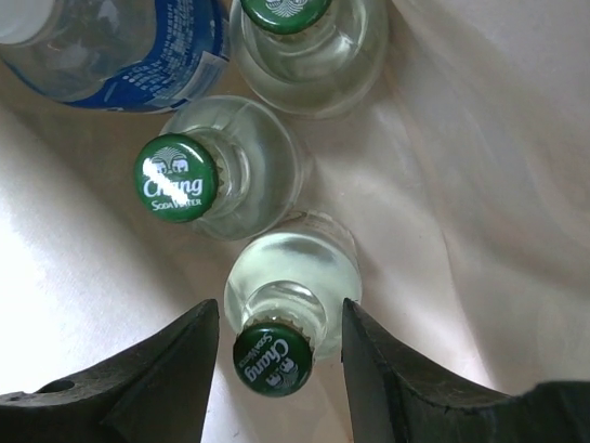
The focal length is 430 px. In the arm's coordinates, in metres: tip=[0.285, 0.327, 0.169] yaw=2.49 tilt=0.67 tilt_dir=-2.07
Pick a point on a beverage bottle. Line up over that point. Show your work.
Beverage bottle: at (107, 54)
Going straight down, the gripper lands at: (277, 310)
Offset right in the picture: about -0.045 m
Offset up in the picture: about 0.081 m
Picture right, in the arm's axes = (cos(yaw), sin(yaw)) = (cos(2.49), sin(2.49)) = (-0.795, 0.606)
Picture up, in the arm's axes = (-sin(yaw), cos(yaw)) = (-0.606, -0.795)
Move = offset right * picture right + offset up * picture up = -0.045 * (-0.795, 0.606) + 0.081 * (-0.606, -0.795) = (-0.013, -0.092) m
Target = tip + move = (0.285, 0.327) + (-0.013, -0.092) = (0.272, 0.235) m
Distance to move = sqrt((-0.013)^2 + (-0.092)^2) = 0.093 m
Lined up before moving (within 0.02 m)? 0.093 >= 0.02, so no
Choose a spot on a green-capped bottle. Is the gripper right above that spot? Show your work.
Green-capped bottle: at (223, 170)
Going straight down, the gripper lands at: (277, 310)
Offset right in the picture: about -0.016 m
Offset up in the picture: about 0.048 m
Picture right, in the arm's axes = (cos(yaw), sin(yaw)) = (cos(2.49), sin(2.49)) = (-0.795, 0.606)
Picture up, in the arm's axes = (-sin(yaw), cos(yaw)) = (-0.606, -0.795)
Move = offset right * picture right + offset up * picture up = -0.016 * (-0.795, 0.606) + 0.048 * (-0.606, -0.795) = (-0.016, -0.048) m
Target = tip + move = (0.285, 0.327) + (-0.016, -0.048) = (0.269, 0.279) m
Distance to move = sqrt((-0.016)^2 + (-0.048)^2) = 0.051 m
Lined up (within 0.02 m)? 0.051 >= 0.02, so no
